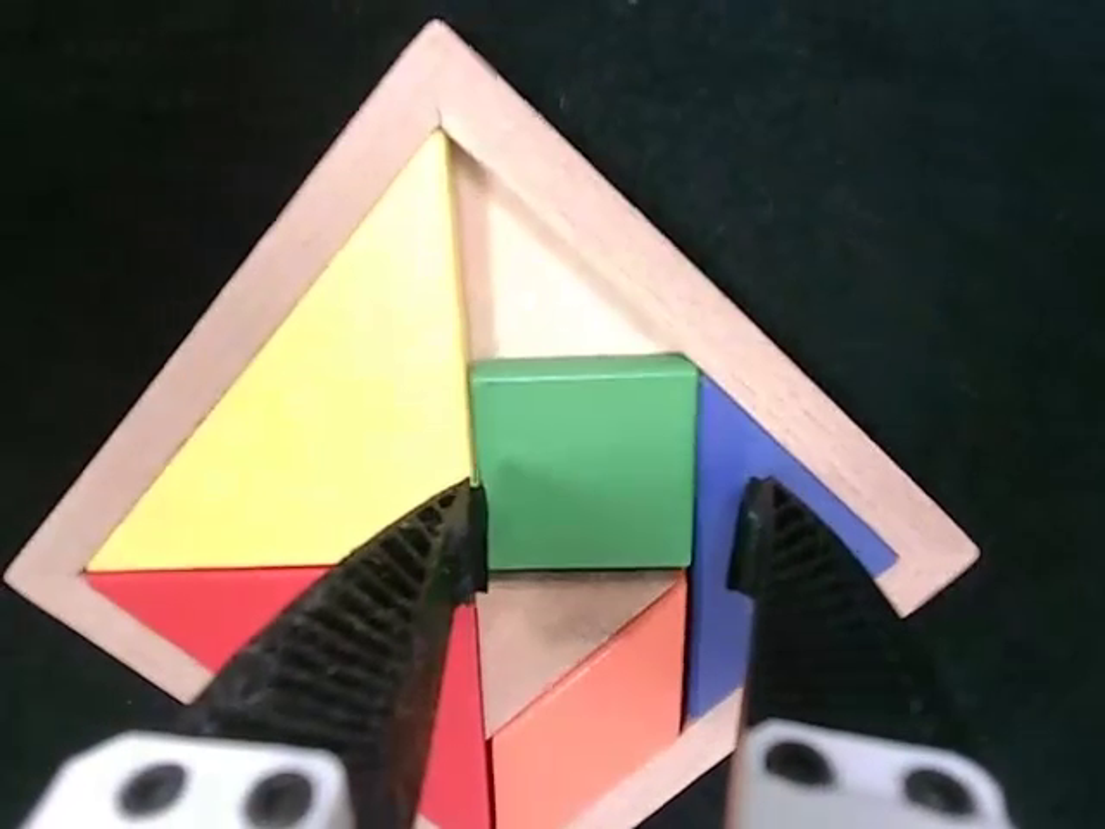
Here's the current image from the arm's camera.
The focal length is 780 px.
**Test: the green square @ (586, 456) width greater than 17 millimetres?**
yes

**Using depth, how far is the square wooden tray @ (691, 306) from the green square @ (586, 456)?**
about 3.0 centimetres

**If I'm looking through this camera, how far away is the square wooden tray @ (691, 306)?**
about 12.4 centimetres

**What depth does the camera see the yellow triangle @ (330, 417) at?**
about 12.9 centimetres

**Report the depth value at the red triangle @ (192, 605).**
about 14.1 centimetres

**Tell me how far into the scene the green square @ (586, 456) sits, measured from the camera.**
about 13.0 centimetres

